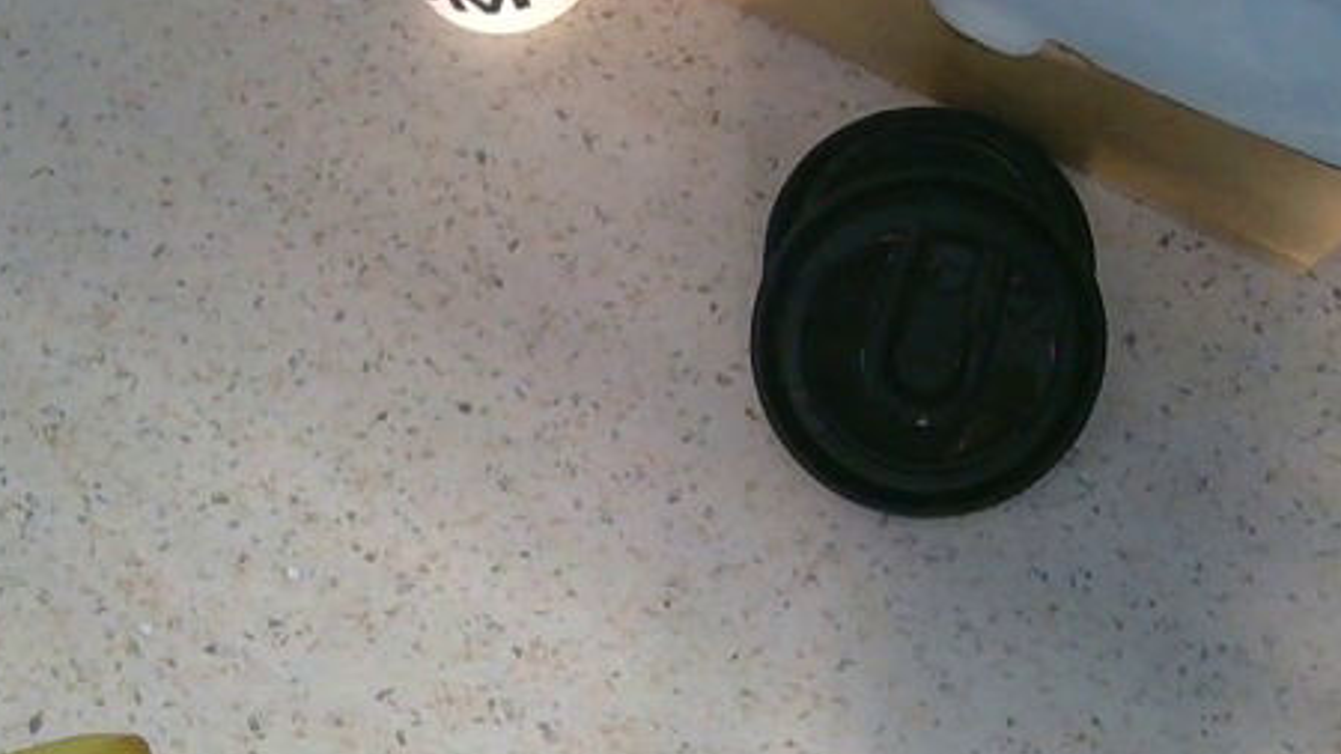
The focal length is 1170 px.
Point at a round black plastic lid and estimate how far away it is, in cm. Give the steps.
Position in the image: (931, 314)
Edges: (755, 348), (1101, 348)
Span in pixels = 1101 - 755 = 346 px
Actual span ≈ 8.6 cm
Distance from the camera = focal length × actual span / span in pixels = 1170 × 8.6 / 346 = 29.1 cm
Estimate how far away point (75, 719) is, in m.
0.302
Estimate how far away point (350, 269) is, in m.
0.332
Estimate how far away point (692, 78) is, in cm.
34.3
